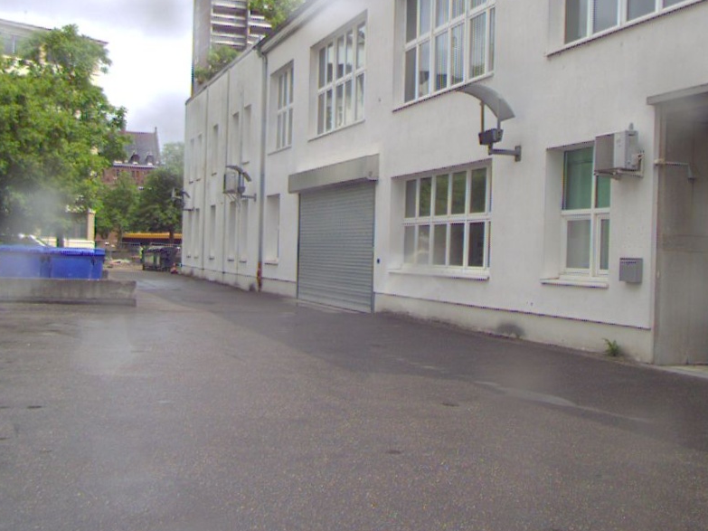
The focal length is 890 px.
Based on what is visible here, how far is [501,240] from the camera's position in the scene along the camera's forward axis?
635 inches

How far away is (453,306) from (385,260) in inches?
143

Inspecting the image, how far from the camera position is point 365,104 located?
73.3ft

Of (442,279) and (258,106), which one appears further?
(258,106)

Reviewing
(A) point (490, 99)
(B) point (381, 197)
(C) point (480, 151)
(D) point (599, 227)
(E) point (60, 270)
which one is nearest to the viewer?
(D) point (599, 227)

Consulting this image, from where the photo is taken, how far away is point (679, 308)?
41.2 ft

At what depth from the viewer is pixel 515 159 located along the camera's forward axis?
15728mm

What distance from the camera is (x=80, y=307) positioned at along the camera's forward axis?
18.4 m

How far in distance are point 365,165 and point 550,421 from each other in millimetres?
8832

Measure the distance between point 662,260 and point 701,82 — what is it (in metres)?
2.40

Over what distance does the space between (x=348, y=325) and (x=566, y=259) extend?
3946 mm

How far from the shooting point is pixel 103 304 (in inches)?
727

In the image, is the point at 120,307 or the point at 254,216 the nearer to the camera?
the point at 120,307

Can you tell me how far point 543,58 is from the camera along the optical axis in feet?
48.8

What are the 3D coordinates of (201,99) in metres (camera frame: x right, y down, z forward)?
(-7.19, -7.48, 41.29)

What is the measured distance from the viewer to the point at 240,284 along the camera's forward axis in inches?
1275

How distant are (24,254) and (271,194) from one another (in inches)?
427

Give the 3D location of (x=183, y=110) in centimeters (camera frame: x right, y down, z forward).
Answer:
(-905, -786, 4646)

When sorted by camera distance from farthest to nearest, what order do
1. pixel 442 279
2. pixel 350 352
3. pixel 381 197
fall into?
pixel 381 197 → pixel 442 279 → pixel 350 352

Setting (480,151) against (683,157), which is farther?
(480,151)

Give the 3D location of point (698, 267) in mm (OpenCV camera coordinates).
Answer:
(4726, 23, 12599)

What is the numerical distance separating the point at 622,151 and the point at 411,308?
7.99 m

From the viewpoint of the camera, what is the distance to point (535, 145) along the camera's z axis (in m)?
15.1
